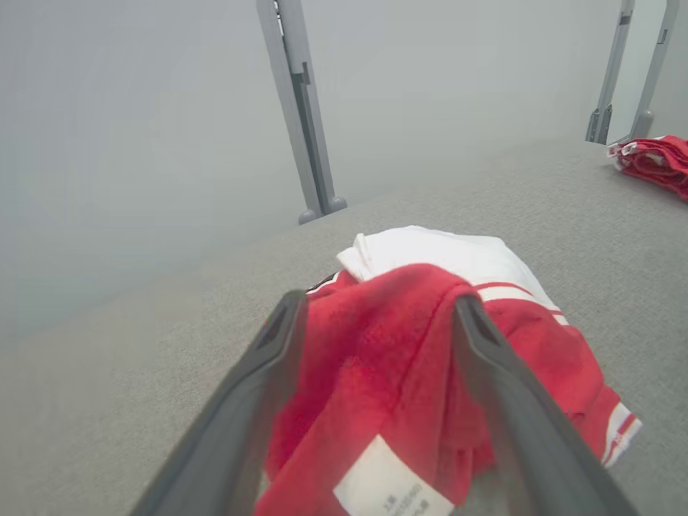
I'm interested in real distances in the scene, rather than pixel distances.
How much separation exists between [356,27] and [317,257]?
0.50 metres

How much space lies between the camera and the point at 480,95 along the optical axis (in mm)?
843

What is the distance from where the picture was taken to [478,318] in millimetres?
85

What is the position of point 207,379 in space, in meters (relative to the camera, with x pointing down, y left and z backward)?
(0.086, 0.096, -0.254)

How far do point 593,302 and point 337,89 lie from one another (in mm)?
591

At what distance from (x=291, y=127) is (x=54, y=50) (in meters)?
0.33

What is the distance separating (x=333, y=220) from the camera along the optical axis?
0.44m

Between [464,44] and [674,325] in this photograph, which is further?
[464,44]

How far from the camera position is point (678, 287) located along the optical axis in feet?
0.82

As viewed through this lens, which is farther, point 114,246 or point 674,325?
point 114,246

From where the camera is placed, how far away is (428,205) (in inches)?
16.80

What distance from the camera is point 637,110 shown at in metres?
0.99

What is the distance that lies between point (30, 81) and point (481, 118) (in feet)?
2.82

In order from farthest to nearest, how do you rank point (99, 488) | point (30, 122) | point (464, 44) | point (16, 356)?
1. point (464, 44)
2. point (30, 122)
3. point (16, 356)
4. point (99, 488)

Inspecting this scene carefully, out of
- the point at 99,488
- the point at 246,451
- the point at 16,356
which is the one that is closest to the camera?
the point at 246,451

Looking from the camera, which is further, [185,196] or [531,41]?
[531,41]

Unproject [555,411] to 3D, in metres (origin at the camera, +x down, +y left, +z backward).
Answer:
(0.029, -0.040, -0.061)

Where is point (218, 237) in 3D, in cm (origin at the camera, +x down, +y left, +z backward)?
(-3.7, 23.0, -68.2)

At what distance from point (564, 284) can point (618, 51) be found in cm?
114.5

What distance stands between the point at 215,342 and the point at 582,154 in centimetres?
56.2

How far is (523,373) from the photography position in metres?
0.07

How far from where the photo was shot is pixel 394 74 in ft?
2.35

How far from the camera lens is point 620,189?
386 millimetres
